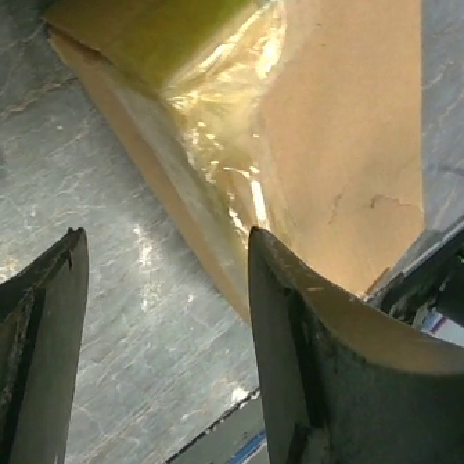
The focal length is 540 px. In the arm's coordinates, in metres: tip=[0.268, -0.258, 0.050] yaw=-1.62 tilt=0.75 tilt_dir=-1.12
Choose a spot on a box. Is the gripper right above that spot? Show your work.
Box: at (244, 43)
Spot straight below the gripper: (82, 181)
Gap right in the image: about 0.013 m
Gap up in the image: about 0.057 m
Image right, in the arm's axes = (cos(yaw), sin(yaw)) = (cos(-1.62), sin(-1.62)) = (-0.049, -0.999)
Image up, in the arm's axes = (-sin(yaw), cos(yaw)) = (0.999, -0.049)
Move = gap right * image right + gap up * image up = 0.013 * (-0.049, -0.999) + 0.057 * (0.999, -0.049) = (0.056, -0.016) m
Goal = tip + move = (0.268, -0.258) + (0.056, -0.016) = (0.324, -0.274) m
Distance to move = sqrt(0.056^2 + (-0.016)^2) = 0.058 m
Lined up (within 0.02 m)? 0.058 >= 0.02, so no
